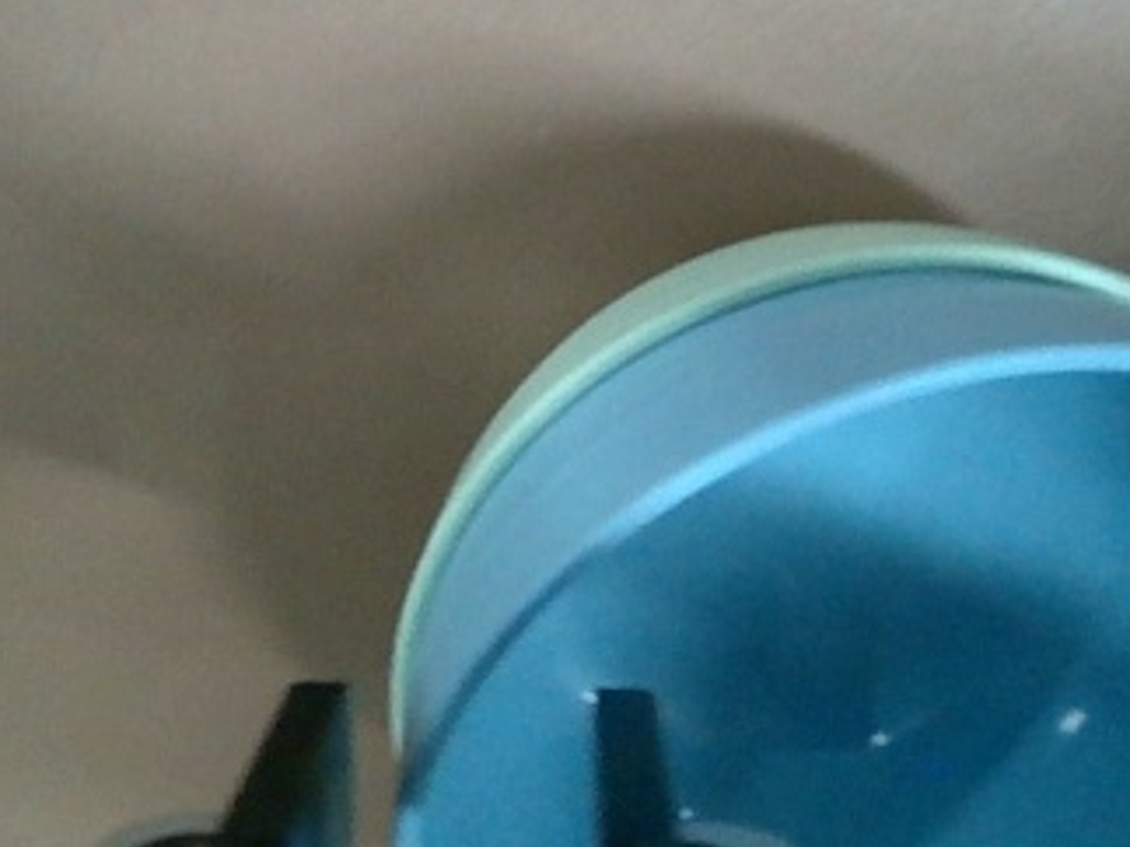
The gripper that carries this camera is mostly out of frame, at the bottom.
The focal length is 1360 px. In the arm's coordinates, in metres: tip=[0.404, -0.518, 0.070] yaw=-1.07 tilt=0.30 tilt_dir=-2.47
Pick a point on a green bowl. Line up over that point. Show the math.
Green bowl: pixel (774, 267)
Going straight down, the gripper lands at: (467, 490)
Error right in the image ≈ 0.041 m
Error up in the image ≈ 0.060 m
Image right, in the arm's axes = (cos(yaw), sin(yaw)) = (cos(-1.07), sin(-1.07)) = (0.480, -0.877)
Image up, in the arm's axes = (-sin(yaw), cos(yaw)) = (0.877, 0.480)
Move = error right · image right + error up · image up = 0.041 · (0.480, -0.877) + 0.060 · (0.877, 0.480) = (0.072, -0.007) m
New position = tip + move = (0.404, -0.518) + (0.072, -0.007) = (0.476, -0.525) m
Length of the move = √(0.072² + (-0.007)²) = 0.072 m
Lined up already (within 0.02 m)? 0.072 ≥ 0.02, so no
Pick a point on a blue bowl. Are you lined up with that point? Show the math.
Blue bowl: pixel (928, 673)
Going straight down, the gripper lands at: (467, 490)
Error right in the image ≈ 0.080 m
Error up in the image ≈ -0.031 m
Image right, in the arm's axes = (cos(yaw), sin(yaw)) = (cos(-1.07), sin(-1.07)) = (0.480, -0.877)
Image up, in the arm's axes = (-sin(yaw), cos(yaw)) = (0.877, 0.480)
Move = error right · image right + error up · image up = 0.080 · (0.480, -0.877) + (-0.031) · (0.877, 0.480) = (0.011, -0.085) m
New position = tip + move = (0.404, -0.518) + (0.011, -0.085) = (0.415, -0.603) m
Length of the move = √(0.011² + (-0.085)²) = 0.086 m
Lined up (within 0.02 m)? 0.086 ≥ 0.02, so no
